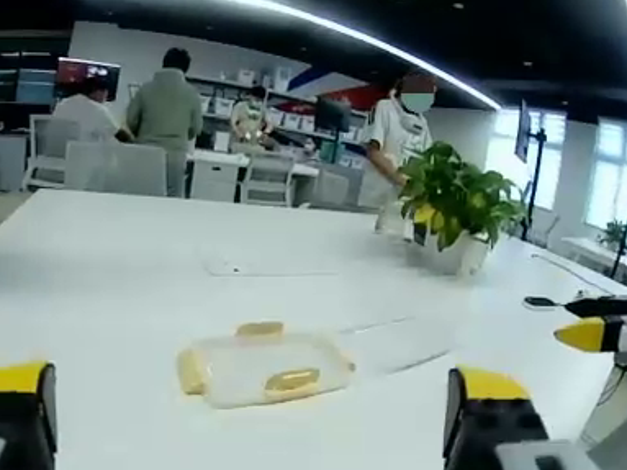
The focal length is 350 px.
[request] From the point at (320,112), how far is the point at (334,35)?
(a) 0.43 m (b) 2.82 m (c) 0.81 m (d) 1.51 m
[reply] d
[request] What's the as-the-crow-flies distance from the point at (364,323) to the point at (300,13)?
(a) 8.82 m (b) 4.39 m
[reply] b
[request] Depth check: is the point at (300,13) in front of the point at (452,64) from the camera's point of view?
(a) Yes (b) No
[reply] a
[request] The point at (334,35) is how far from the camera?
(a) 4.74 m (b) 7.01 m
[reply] a
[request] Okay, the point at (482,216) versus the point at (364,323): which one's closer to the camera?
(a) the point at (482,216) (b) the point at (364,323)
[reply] b
